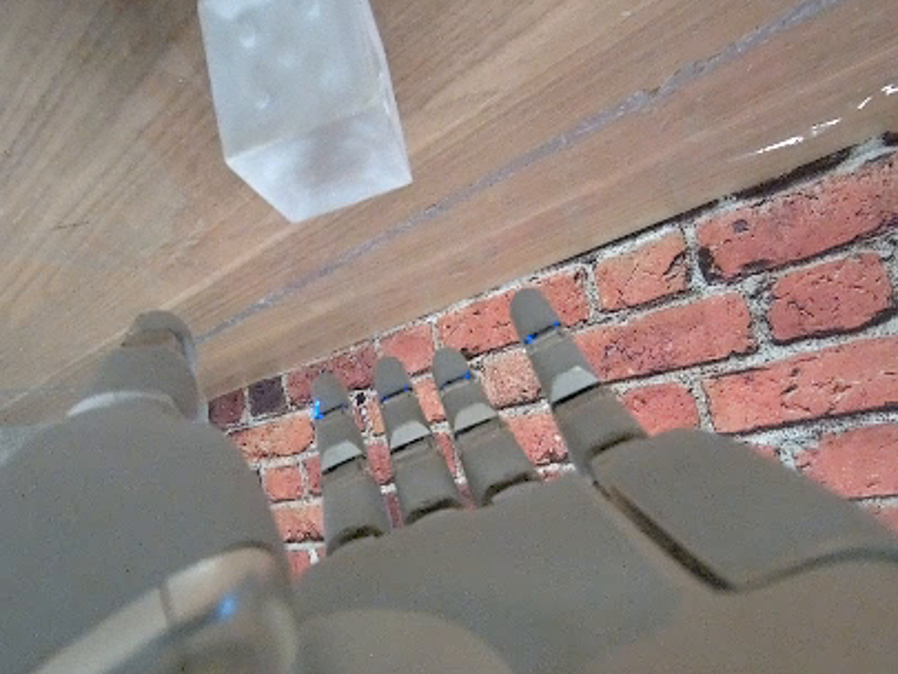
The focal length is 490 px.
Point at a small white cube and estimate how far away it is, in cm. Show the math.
Pixel: (298, 74)
Edge pixels: (215, 115), (388, 75)
Span in the image = √((388 - 215)² + (115 - 75)²) = 178 px
True span ≈ 5.6 cm
Depth = focal length × true span / span in the image = 490 × 5.6 / 178 = 15.4 cm
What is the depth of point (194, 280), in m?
0.374
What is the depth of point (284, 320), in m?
0.526
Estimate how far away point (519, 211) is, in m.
0.391
